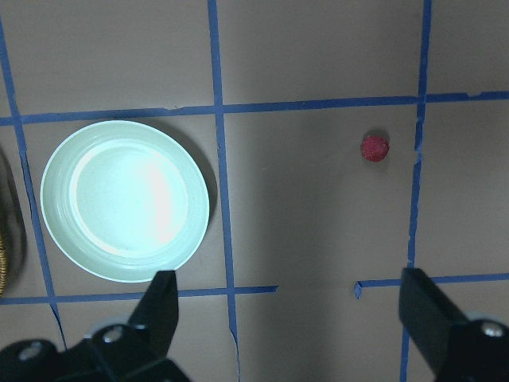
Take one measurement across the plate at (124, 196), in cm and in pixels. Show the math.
Actual size ≈ 19.8 cm
Edges: (49, 231), (198, 169)
Size in pixels = √((198 - 49)² + (231 - 169)²) = 161 px
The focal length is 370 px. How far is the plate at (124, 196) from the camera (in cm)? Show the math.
Depth = focal length · actual size / size in pixels = 370 · 19.8 / 161 = 45.5 cm
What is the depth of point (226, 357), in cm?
52.6
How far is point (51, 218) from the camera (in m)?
0.449
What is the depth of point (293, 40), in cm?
42.1
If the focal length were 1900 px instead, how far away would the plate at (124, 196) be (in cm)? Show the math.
Depth = focal length · actual size / size in pixels = 1900 · 19.8 / 161 = 233.7 cm
